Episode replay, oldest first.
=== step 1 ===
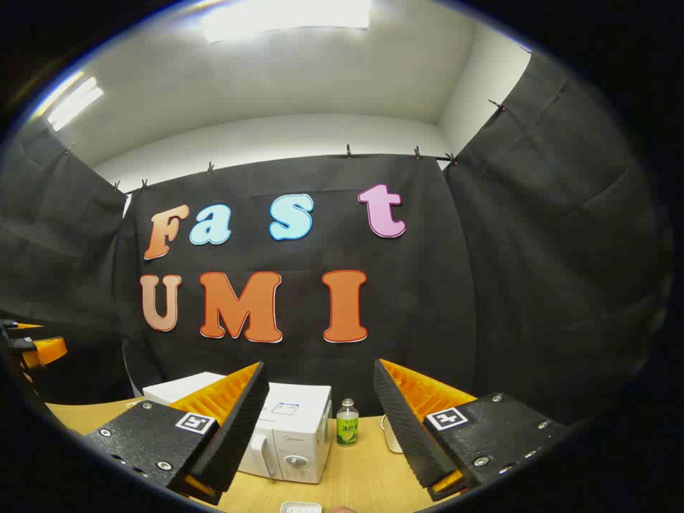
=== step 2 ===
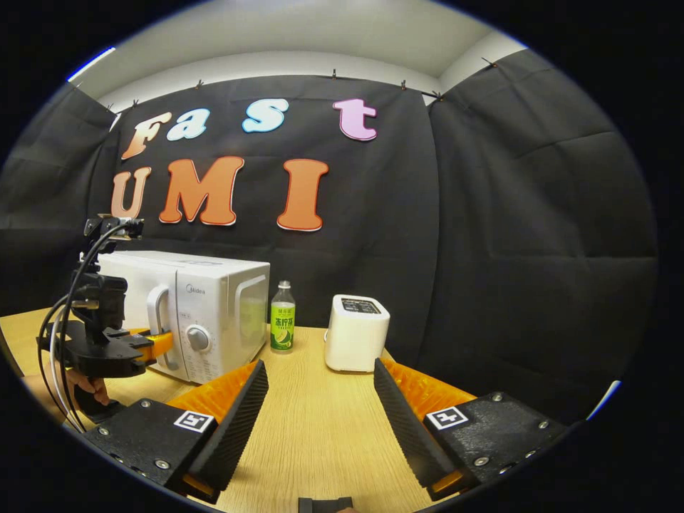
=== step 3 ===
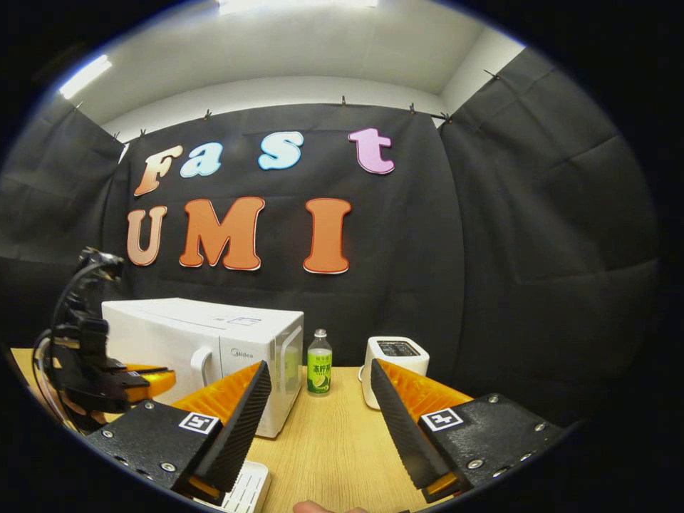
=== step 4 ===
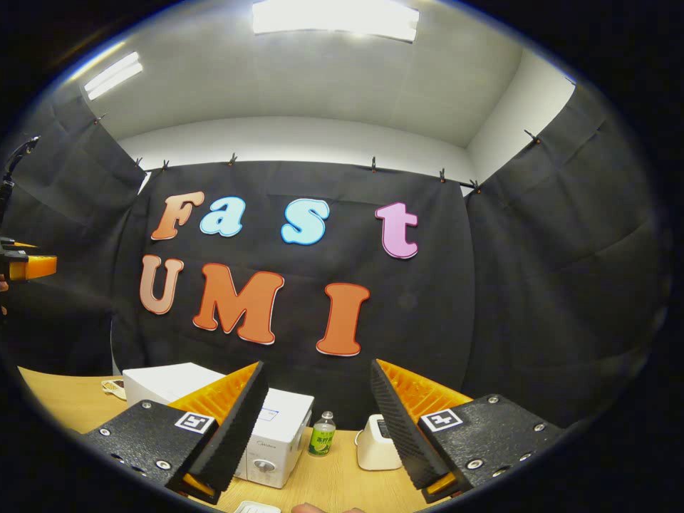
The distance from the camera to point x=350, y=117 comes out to 1823 millimetres.
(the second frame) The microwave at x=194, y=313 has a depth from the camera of 277 millimetres.
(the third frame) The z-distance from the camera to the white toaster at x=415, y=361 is 407 millimetres.
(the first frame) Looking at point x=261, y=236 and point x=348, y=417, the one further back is point x=261, y=236.
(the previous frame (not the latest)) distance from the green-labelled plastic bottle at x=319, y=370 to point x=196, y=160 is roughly 1036 millimetres
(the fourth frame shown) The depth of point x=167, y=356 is 633 millimetres.
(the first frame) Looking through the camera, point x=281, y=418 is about 308 millimetres away.
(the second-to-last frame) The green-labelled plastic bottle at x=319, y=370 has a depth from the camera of 492 millimetres.
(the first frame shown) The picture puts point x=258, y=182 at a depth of 933 millimetres.
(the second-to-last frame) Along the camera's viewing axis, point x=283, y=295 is 723 millimetres out.
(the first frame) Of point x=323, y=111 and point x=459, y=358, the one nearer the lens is point x=459, y=358.
